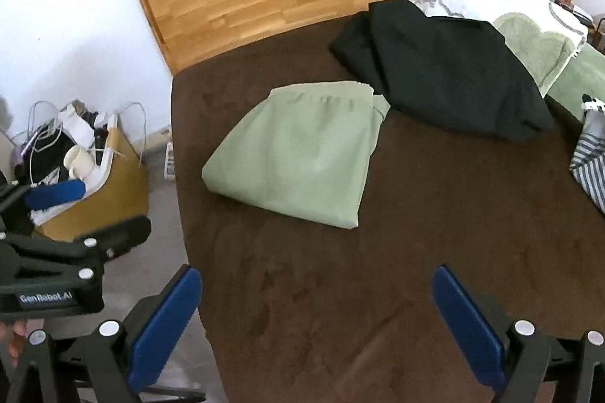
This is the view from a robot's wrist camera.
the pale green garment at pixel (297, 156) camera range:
524 millimeters.
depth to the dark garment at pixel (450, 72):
601 millimeters.
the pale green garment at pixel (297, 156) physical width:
270 millimeters.
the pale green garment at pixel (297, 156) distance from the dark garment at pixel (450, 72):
416 millimeters.
